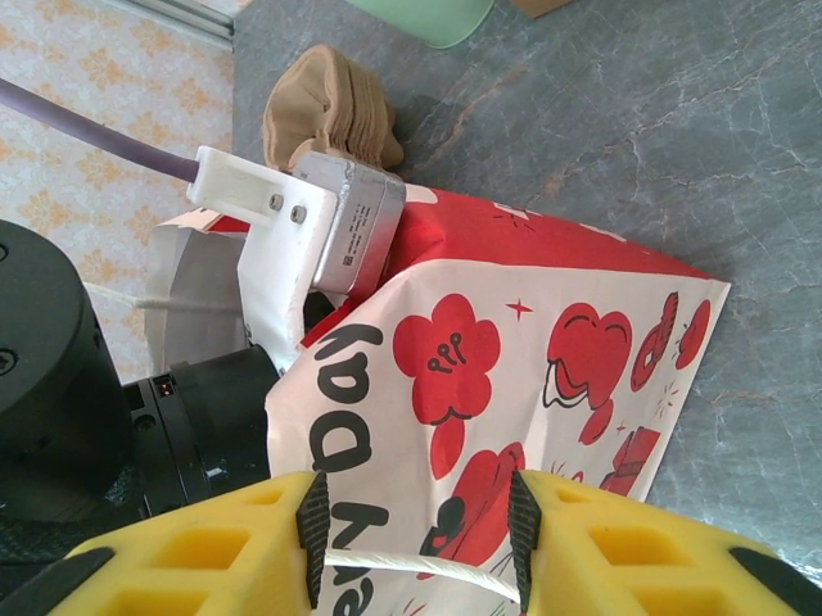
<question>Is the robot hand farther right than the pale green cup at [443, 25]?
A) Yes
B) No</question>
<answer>B</answer>
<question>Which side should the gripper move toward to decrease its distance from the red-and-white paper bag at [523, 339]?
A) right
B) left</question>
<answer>A</answer>
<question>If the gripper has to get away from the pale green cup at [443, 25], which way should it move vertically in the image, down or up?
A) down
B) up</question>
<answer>A</answer>
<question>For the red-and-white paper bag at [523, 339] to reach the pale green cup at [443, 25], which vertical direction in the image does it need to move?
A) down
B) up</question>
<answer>B</answer>
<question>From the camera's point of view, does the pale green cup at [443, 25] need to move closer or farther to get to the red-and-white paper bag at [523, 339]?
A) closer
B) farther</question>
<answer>A</answer>
